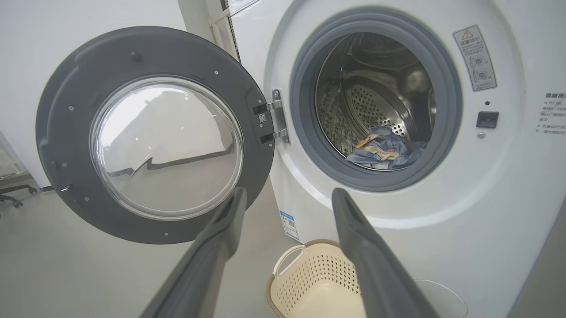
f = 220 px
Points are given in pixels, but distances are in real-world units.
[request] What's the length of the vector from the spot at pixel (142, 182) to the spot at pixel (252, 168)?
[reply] Approximately 22.5 centimeters
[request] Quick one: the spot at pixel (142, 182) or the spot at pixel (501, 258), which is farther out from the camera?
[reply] The spot at pixel (142, 182)
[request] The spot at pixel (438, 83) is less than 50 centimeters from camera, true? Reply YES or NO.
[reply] YES
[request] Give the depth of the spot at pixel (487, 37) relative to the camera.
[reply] Approximately 23.2 centimeters
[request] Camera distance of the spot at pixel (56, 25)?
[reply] Approximately 134.8 centimeters
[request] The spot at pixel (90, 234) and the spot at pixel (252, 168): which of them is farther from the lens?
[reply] The spot at pixel (90, 234)
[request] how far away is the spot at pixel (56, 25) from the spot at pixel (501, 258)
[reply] Approximately 234.3 centimeters
